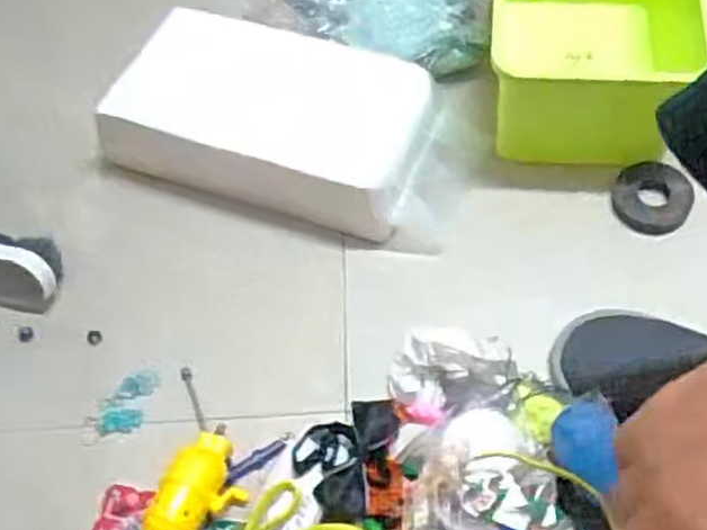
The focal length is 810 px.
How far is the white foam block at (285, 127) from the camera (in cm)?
83.6
